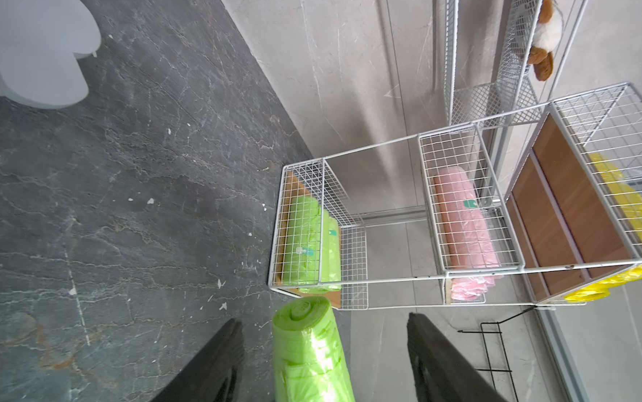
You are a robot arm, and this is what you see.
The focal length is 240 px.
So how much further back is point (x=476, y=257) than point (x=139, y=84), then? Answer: 0.053m.
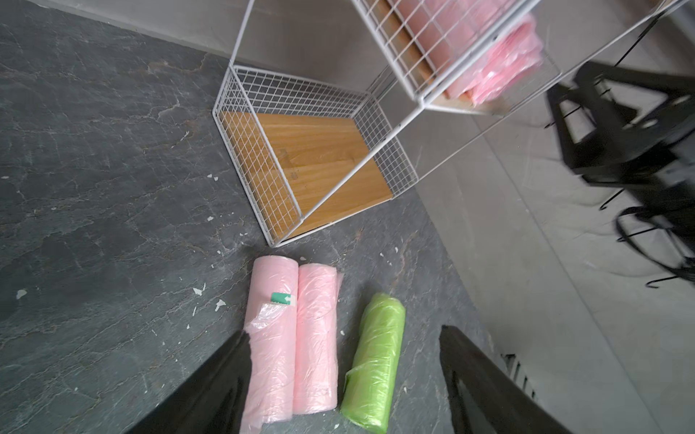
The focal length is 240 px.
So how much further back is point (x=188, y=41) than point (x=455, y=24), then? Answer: 0.243m.
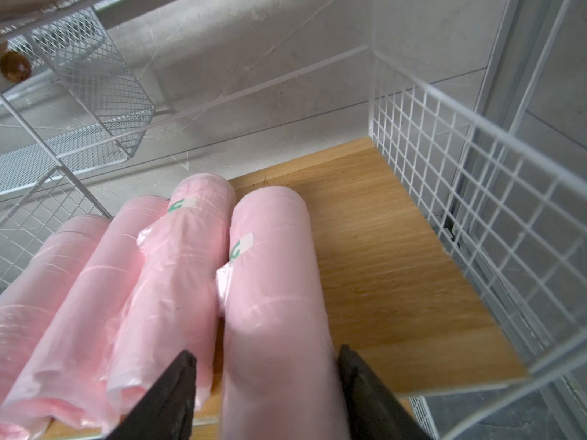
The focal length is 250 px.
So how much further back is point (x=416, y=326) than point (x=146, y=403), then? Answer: 0.062m.
